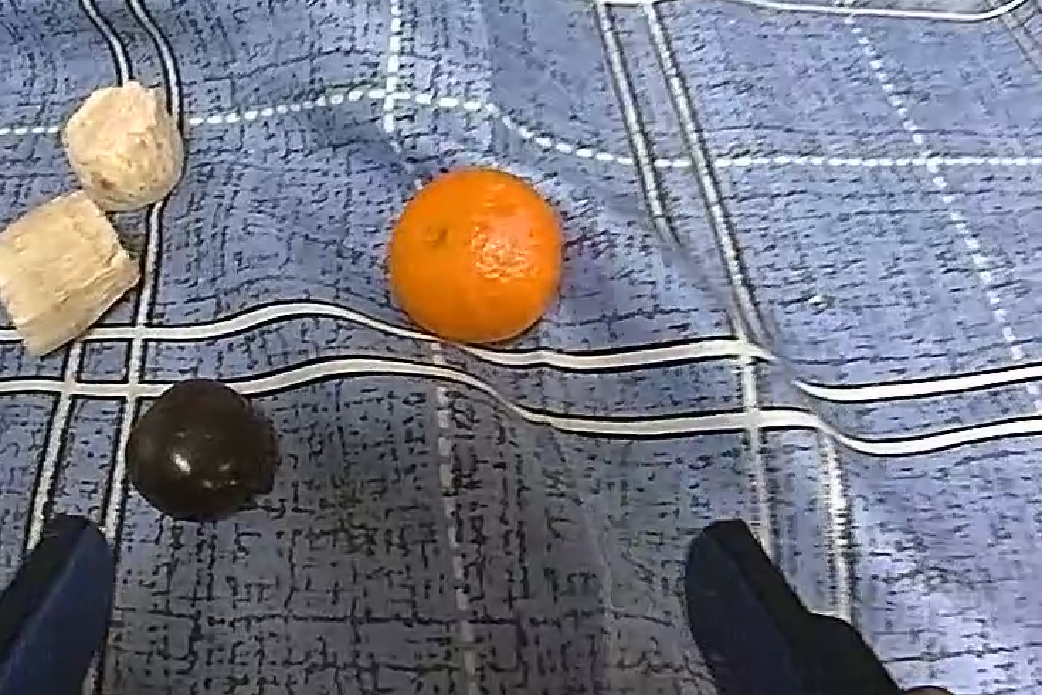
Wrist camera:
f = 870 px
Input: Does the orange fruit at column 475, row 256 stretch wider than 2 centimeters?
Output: Yes.
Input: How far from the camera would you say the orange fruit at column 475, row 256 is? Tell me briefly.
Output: Somewhere near 16.7 centimeters.
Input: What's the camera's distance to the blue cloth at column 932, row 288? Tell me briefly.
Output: 18.5 centimeters or so.
